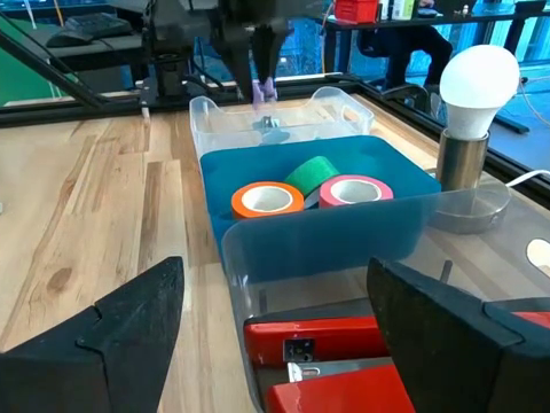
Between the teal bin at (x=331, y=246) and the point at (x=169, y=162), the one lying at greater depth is the point at (x=169, y=162).
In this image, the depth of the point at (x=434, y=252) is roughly 33.2 centimeters.
